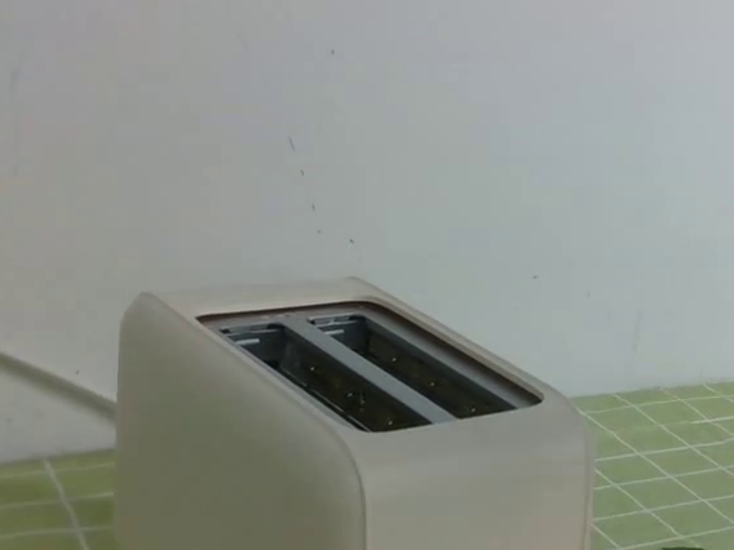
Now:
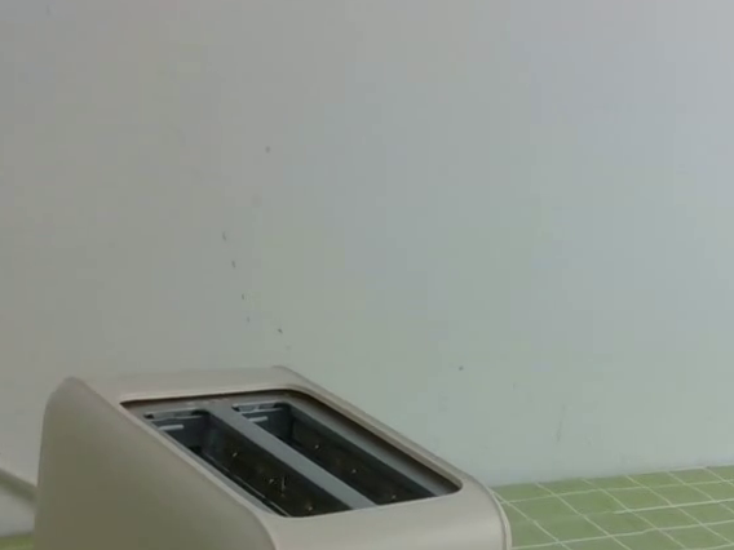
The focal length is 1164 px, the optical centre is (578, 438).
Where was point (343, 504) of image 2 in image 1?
[423, 418]
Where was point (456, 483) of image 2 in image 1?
[537, 395]
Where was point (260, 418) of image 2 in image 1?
[336, 331]
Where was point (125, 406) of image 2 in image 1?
[201, 320]
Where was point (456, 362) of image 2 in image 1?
[529, 270]
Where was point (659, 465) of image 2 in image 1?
out of view
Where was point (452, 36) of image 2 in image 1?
out of view
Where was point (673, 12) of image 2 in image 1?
out of view
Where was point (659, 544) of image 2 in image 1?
out of view
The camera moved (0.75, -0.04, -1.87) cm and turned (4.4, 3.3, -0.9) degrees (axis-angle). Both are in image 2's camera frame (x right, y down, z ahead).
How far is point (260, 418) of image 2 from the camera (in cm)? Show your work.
Match in image 1: (336, 331)
Lens distortion: small
Without the rotation = (336, 331) rotated by (-4.4, -3.3, 0.9) degrees = (267, 416)
Disparity in x = 267 − 260 = 7 px, too small to triangulate
Depth by eye ≈ 56.8 cm
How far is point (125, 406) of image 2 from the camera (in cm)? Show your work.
Match in image 1: (201, 320)
Lens distortion: small
Without the rotation = (201, 320) rotated by (-4.4, -3.3, 0.9) degrees = (129, 402)
Disparity in x = 129 − 125 = 4 px, too small to triangulate
Depth by eye ≈ 52.6 cm
